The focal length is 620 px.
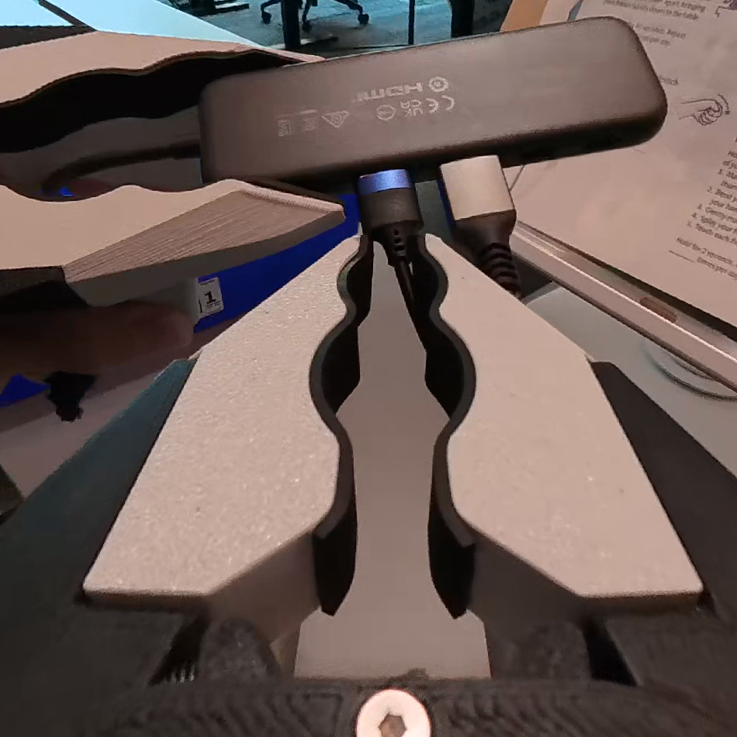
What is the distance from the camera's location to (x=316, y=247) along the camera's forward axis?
459mm

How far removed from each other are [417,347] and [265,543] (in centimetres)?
37.1

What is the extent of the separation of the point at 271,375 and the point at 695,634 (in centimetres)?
6.0

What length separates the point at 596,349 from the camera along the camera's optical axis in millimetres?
429

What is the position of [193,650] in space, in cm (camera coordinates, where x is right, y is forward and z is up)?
(-1.7, 6.6, -2.7)

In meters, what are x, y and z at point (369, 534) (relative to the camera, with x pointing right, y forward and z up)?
(0.001, 0.335, -0.083)

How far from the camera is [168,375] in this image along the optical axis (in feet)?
0.308

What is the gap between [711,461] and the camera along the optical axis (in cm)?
7.9

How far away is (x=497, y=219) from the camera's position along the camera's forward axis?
5.50 inches

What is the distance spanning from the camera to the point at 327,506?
7.5 centimetres

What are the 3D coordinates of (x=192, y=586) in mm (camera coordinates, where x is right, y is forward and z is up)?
(-18, 68, -22)

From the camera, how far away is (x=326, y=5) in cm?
404.3

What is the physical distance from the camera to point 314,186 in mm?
150

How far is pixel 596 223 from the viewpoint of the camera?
0.315 meters

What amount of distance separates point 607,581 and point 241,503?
0.134 feet
